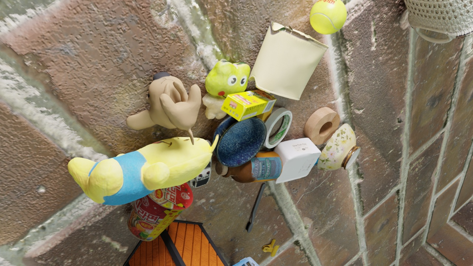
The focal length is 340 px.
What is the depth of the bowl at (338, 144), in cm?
89.8
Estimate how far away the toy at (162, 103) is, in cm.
52.5
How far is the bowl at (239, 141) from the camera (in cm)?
66.3
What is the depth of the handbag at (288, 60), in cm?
61.8
